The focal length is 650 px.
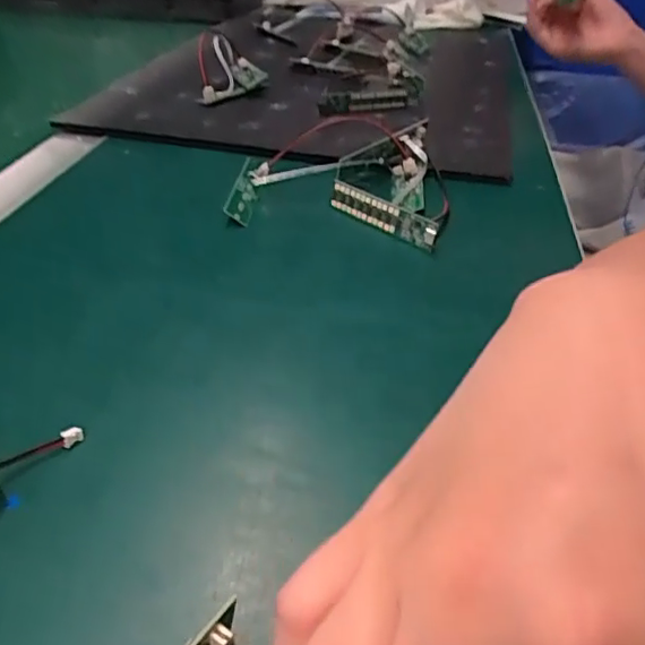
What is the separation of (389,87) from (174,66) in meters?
0.216

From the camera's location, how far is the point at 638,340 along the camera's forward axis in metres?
0.162

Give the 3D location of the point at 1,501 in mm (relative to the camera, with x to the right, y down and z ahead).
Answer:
(-111, 62, 226)

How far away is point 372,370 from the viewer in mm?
296

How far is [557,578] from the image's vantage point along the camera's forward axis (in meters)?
0.120

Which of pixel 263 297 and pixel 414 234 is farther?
pixel 414 234

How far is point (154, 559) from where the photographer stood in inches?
8.45

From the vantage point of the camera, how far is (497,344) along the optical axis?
188 millimetres

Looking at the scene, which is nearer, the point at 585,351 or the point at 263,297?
the point at 585,351

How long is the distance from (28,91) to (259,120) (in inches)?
26.98

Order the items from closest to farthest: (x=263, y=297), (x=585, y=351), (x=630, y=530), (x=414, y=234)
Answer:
(x=630, y=530) → (x=585, y=351) → (x=263, y=297) → (x=414, y=234)

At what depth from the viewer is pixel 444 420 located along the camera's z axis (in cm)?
17.3

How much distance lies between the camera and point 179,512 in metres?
0.229

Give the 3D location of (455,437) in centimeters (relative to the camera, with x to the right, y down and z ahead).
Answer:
(3.3, 2.9, 16.2)

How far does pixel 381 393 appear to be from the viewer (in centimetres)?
28.5

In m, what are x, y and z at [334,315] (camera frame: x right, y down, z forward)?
(0.006, -0.004, 0.325)

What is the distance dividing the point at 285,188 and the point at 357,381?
0.634ft

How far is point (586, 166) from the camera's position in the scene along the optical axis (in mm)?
769

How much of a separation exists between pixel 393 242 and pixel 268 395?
0.512ft

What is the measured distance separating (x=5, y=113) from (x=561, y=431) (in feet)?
3.800

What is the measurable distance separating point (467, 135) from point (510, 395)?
15.77 inches

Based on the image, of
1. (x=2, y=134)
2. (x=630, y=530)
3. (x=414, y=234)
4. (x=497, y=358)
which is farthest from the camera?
(x=2, y=134)

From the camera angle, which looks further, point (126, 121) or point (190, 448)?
point (126, 121)
